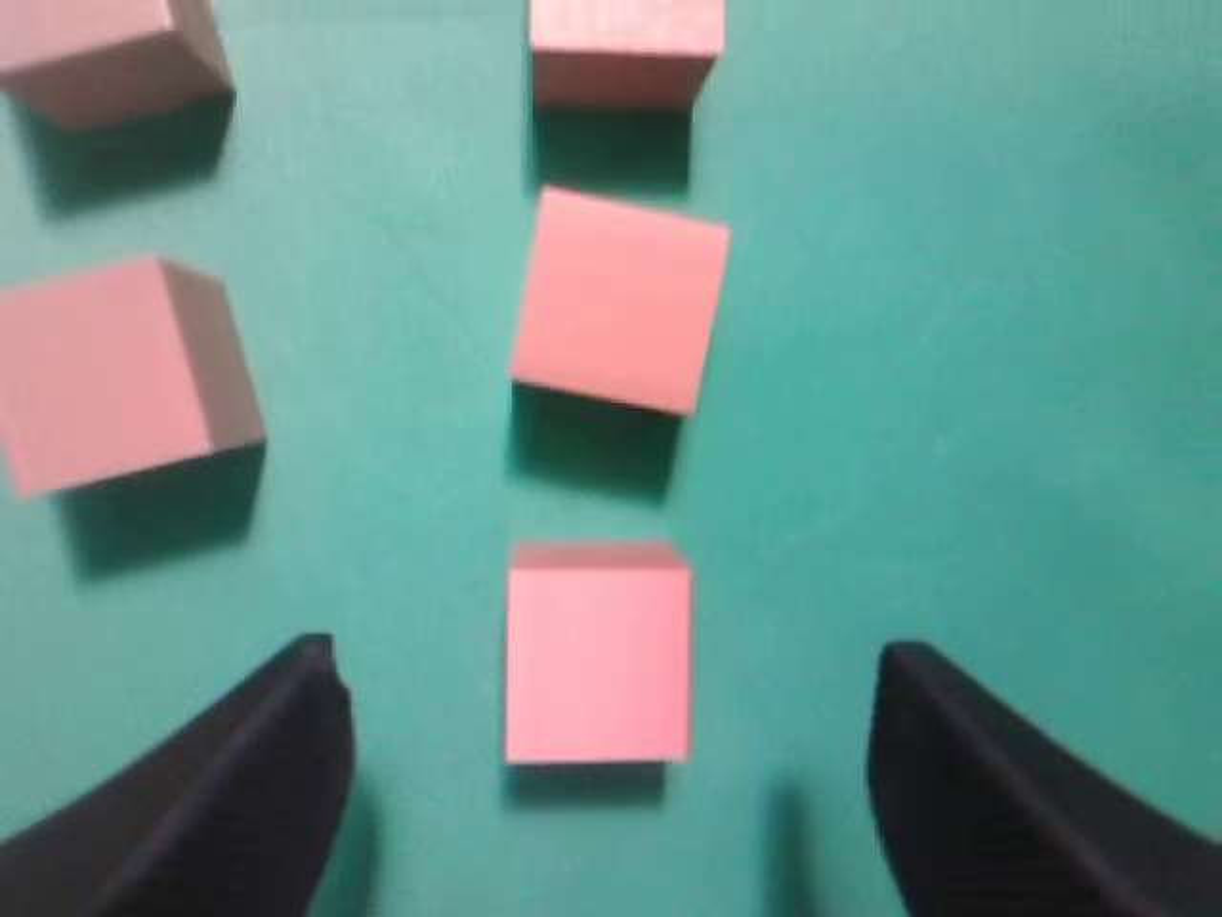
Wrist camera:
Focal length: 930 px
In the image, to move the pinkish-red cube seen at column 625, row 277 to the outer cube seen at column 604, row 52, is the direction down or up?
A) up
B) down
A) up
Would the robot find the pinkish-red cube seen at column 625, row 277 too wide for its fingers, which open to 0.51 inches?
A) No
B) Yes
B) Yes
